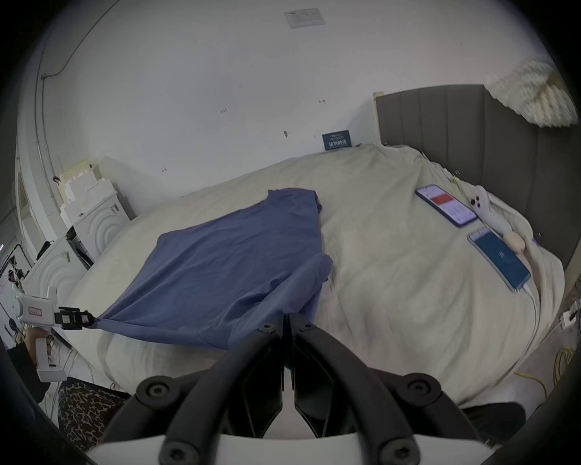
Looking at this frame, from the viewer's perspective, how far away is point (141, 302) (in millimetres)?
303

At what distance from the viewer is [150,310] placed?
0.958 ft

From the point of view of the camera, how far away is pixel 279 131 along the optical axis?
3.435ft

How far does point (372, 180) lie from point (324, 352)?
0.538 metres

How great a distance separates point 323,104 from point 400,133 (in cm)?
52.3

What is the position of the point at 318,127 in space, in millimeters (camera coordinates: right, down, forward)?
(176, -665, 1026)

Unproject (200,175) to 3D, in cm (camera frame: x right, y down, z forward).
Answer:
(-66.7, -42.6, 120.4)

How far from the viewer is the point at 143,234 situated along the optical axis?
757 mm

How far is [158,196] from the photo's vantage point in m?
1.292

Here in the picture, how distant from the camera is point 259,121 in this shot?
101.1cm

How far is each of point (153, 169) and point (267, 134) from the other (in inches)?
39.04

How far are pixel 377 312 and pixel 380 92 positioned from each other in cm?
118.4

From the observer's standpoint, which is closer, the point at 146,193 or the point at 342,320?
the point at 342,320

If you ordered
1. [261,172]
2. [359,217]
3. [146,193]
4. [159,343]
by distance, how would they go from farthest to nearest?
[146,193], [261,172], [359,217], [159,343]

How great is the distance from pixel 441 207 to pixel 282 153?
3.325ft

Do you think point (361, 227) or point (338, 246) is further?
point (361, 227)

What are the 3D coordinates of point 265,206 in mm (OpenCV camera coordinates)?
(-71, -74, 508)

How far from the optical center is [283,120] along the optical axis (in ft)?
3.307

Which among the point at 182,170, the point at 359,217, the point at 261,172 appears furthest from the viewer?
the point at 182,170

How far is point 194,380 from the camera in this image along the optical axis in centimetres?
4.8

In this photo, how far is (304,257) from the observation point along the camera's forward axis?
0.323 m

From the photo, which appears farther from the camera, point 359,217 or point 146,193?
point 146,193

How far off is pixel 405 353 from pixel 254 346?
0.639 feet
